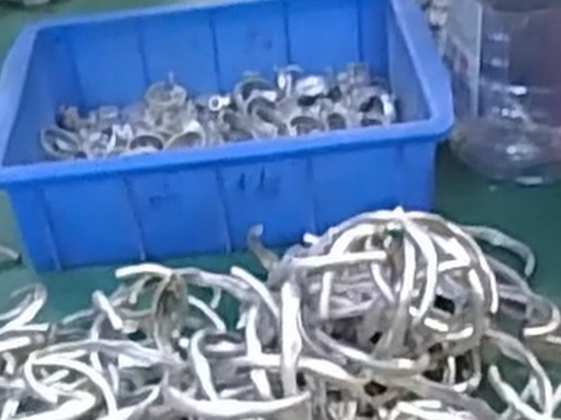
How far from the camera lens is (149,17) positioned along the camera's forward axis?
0.616 metres

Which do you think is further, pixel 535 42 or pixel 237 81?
pixel 237 81

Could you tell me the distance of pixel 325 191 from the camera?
51.6cm

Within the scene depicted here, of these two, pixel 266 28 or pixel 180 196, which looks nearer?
pixel 180 196

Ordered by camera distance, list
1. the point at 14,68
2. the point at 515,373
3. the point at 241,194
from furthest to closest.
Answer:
the point at 14,68, the point at 241,194, the point at 515,373

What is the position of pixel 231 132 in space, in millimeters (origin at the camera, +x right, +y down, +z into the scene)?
(-30, -47, 602)

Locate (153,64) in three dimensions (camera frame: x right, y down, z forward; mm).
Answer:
(-82, -94, 638)

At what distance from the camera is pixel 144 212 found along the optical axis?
518mm

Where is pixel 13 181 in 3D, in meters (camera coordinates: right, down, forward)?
(-0.137, -0.015, 0.500)

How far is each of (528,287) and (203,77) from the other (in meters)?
0.263

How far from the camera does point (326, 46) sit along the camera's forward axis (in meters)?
0.641

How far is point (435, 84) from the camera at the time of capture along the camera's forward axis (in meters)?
0.528

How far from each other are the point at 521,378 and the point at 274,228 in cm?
15.0

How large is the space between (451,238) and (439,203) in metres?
0.141

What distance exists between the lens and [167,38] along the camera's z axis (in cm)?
62.7

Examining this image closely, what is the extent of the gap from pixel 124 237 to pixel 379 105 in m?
0.180

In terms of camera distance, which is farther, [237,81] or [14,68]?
[237,81]

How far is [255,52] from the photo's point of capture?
0.639 meters

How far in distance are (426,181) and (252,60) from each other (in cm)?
17.4

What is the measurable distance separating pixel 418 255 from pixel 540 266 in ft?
0.524

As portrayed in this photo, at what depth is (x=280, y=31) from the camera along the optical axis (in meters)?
0.633

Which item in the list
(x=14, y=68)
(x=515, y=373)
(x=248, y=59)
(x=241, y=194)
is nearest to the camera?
(x=515, y=373)

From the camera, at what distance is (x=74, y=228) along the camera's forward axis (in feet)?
1.707
